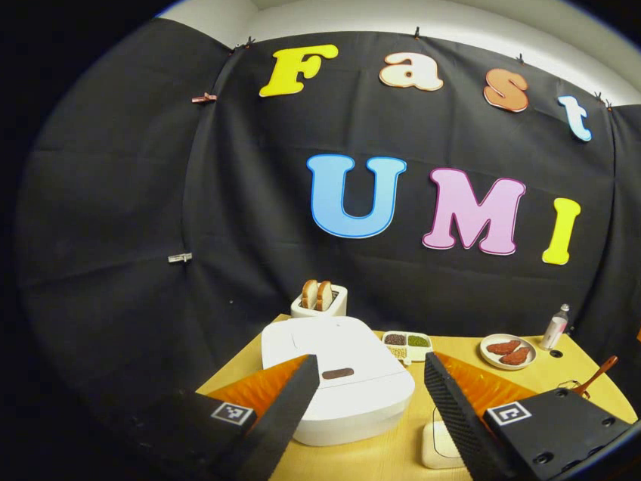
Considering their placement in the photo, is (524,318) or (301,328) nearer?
(301,328)

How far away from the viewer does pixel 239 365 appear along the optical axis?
559 millimetres

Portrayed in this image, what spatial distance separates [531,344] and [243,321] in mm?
1131

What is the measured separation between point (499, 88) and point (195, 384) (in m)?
1.896

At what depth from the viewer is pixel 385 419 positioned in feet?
0.845

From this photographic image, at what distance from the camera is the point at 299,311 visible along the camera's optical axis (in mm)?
610

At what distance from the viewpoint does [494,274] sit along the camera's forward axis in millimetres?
678

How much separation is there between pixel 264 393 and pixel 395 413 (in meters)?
0.303

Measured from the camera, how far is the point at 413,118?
678 millimetres

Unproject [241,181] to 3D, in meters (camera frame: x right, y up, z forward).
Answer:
(-0.302, 0.245, 0.851)

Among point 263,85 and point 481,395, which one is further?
point 263,85

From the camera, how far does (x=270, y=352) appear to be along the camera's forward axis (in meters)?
0.388

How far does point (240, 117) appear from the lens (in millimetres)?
819

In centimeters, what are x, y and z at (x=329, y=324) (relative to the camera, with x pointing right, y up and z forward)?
(1.3, -20.5, 49.7)

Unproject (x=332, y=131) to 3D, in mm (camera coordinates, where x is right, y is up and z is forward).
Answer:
(25, 430, 763)

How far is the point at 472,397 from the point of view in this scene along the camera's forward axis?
0.066 metres

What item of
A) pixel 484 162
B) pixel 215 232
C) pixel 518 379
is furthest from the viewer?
pixel 215 232

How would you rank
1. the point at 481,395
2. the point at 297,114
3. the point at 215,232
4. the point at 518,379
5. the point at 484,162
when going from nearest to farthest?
the point at 481,395 < the point at 518,379 < the point at 484,162 < the point at 297,114 < the point at 215,232

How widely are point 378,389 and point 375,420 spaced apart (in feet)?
0.193

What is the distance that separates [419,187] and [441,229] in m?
0.172

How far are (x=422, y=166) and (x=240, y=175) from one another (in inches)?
25.34

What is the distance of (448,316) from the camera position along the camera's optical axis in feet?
2.460

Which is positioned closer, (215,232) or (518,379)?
(518,379)
